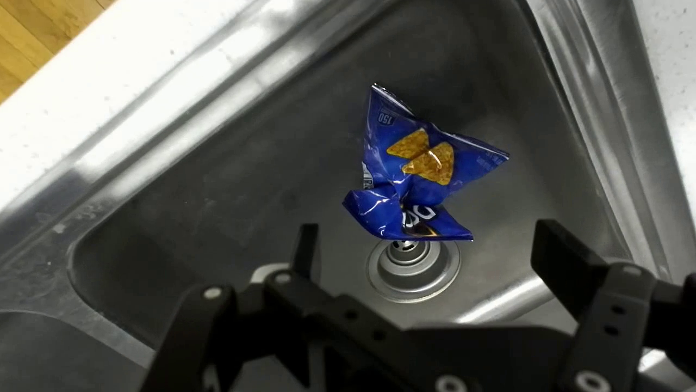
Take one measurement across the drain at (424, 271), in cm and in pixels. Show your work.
Physical size ≈ 11.3 cm
Edges: (367, 270), (457, 272)
Size in the image = √((457 - 367)² + (272 - 270)²) = 90 px
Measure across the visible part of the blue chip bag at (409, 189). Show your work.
Physical size ≈ 11.1 cm
Edges: (388, 239), (437, 128)
Size in the image = √((437 - 388)² + (239 - 128)²) = 121 px
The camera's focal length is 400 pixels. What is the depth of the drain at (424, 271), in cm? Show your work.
Depth = focal length · physical size / size in the image = 400 · 11.3 / 90 = 50.2 cm
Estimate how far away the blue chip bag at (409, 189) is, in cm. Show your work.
Depth = focal length · physical size / size in the image = 400 · 11.1 / 121 = 36.7 cm
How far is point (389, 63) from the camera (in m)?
0.353
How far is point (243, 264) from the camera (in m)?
0.441
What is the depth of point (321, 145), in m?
0.385
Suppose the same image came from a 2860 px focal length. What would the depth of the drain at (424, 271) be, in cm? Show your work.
Depth = focal length · physical size / size in the image = 2860 · 11.3 / 90 = 359.1 cm
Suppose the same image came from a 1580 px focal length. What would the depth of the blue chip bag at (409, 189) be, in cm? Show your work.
Depth = focal length · physical size / size in the image = 1580 · 11.1 / 121 = 144.9 cm
